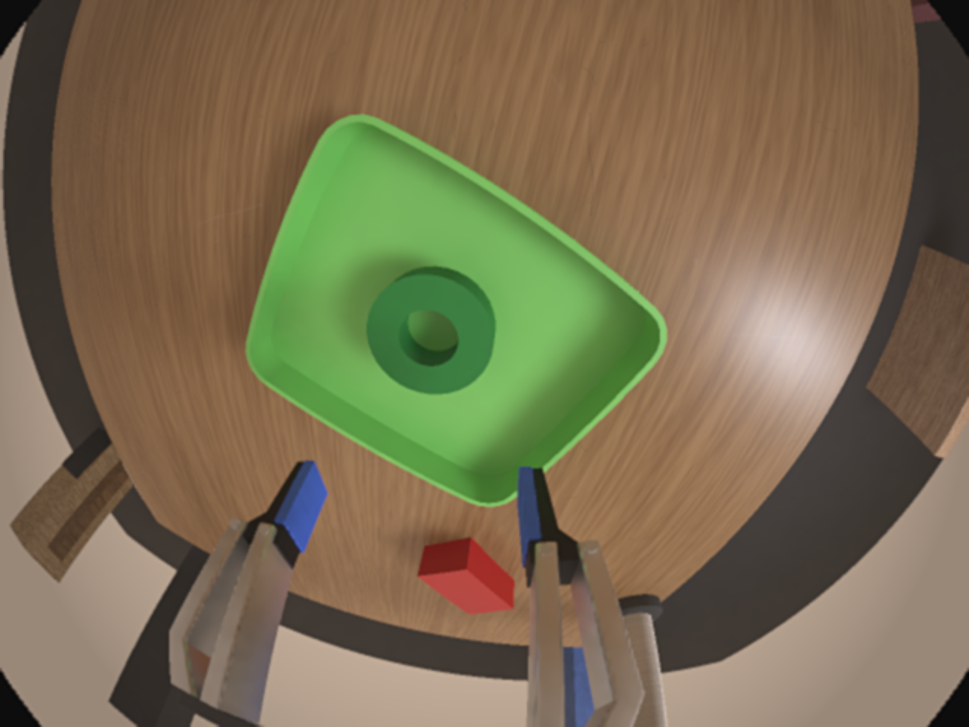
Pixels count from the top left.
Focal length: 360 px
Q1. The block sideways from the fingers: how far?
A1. It's 1.5 cm to the right.

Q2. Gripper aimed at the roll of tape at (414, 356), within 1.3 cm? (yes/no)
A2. no

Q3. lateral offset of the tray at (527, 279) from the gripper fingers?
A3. Around 5.3 cm to the right.

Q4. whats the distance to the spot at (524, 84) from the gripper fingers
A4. About 19.5 cm straight-line.

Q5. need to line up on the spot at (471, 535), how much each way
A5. I'd say 1.8 cm to the right and 16.0 cm down.

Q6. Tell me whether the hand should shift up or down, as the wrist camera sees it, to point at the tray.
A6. Head up to aim at the tray.

